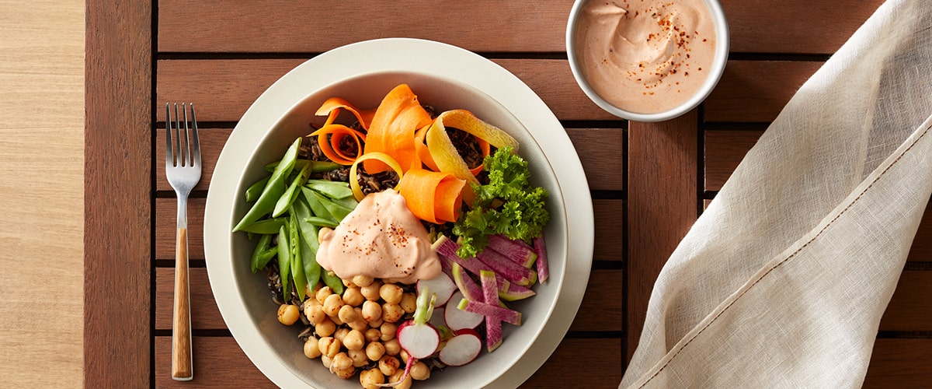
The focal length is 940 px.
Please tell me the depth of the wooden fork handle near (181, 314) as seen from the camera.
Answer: 684mm
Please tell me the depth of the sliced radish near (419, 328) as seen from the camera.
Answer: 639mm
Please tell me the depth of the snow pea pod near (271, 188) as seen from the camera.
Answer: 651mm
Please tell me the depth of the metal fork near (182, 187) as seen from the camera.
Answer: 685mm
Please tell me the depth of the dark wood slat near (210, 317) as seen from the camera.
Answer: 693mm
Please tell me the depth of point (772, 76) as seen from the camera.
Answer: 698mm
